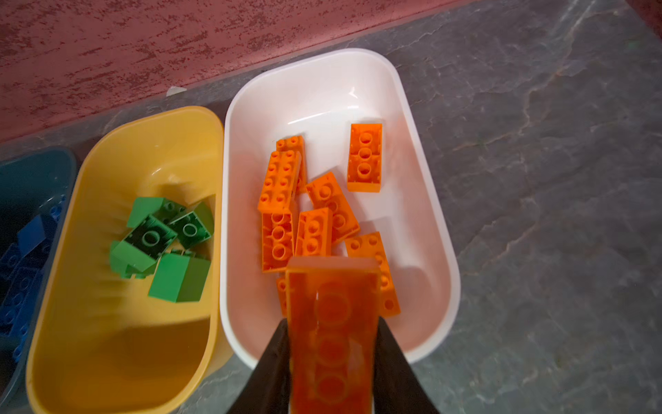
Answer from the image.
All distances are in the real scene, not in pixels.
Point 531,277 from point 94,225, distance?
41.2 centimetres
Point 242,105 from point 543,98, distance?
30.6 centimetres
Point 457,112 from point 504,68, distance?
7.3 centimetres
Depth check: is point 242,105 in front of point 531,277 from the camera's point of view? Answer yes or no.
No
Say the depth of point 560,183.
20.9 centimetres
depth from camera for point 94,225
23.9 centimetres
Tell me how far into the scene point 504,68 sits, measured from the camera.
25.6 centimetres
